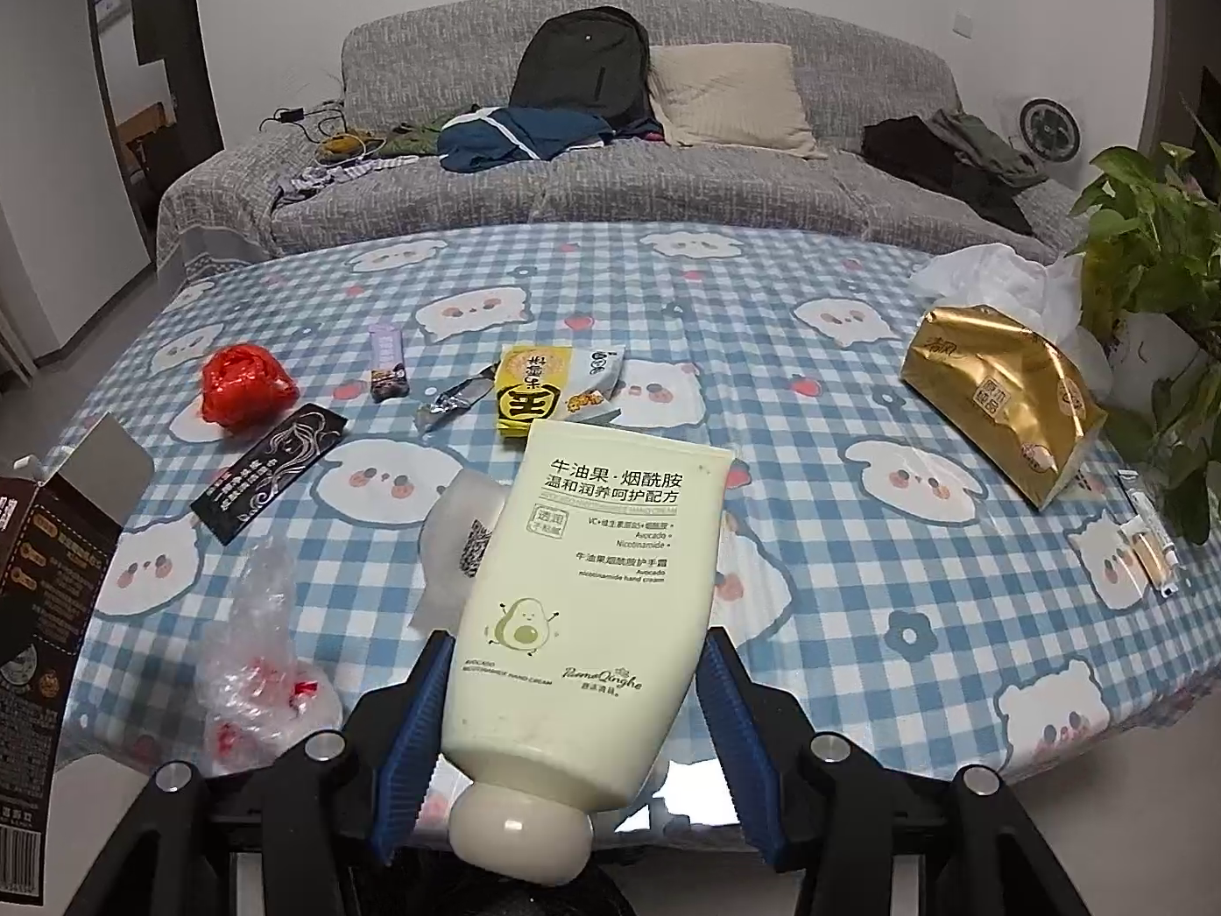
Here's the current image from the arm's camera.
Prompt: To keep a napkin apart from the gold tissue pack, which side of the photo, right or left, should it be placed on?
1) right 2) left
Response: 2)

Prompt: In which direction, right or left, would the gold tissue pack travel across the frame if it were taken away from the middle?
1) left 2) right
Response: 2)

Prompt: If a second camera were placed far out along the first camera's view direction, facing back at it, which object would it see as more distant, the pale hand cream tube or the gold tissue pack?
1) the gold tissue pack 2) the pale hand cream tube
Response: 2)

Prompt: If x were measured rightward from the left edge, which of the red bag at (245, 384) and the image centre would have the higher x, the centre or the object?
1) the centre 2) the object
Response: 1)

